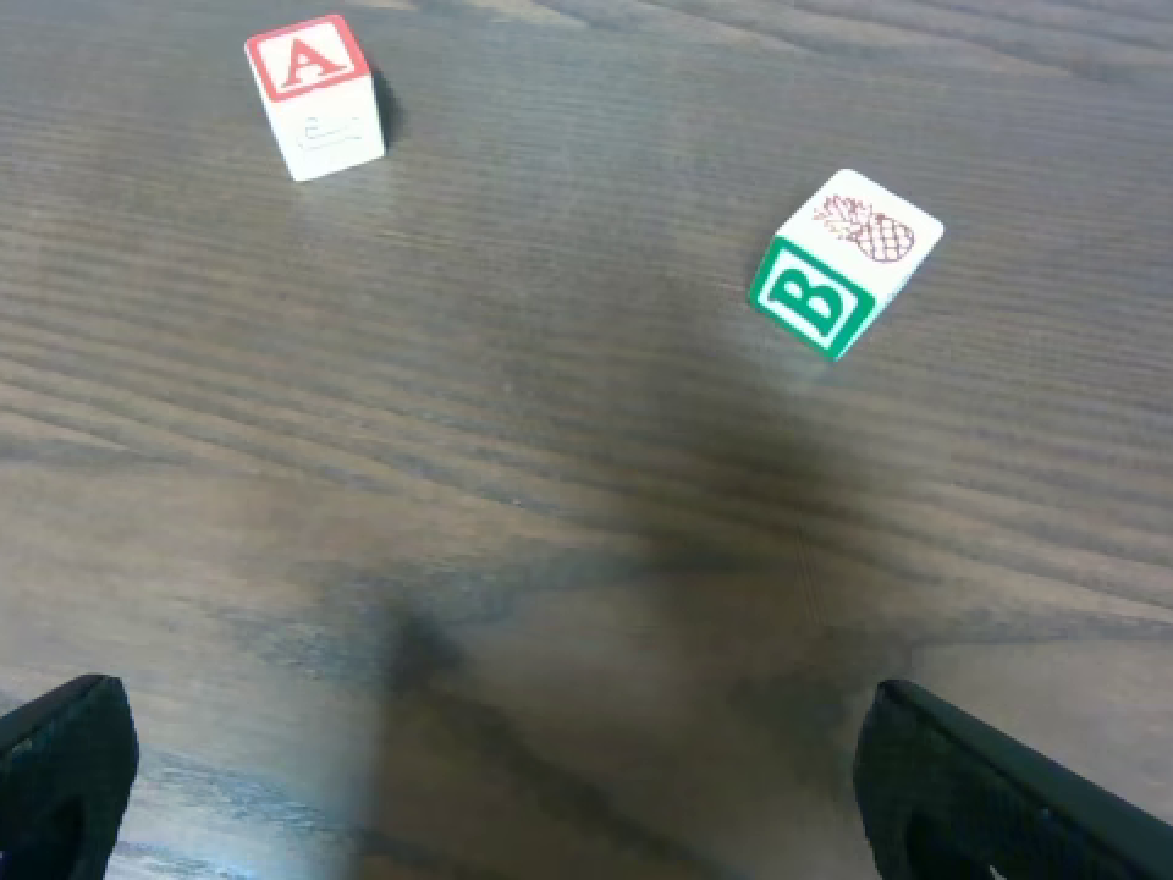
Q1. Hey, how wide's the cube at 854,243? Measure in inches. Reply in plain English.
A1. That'd be about 1.2 inches.

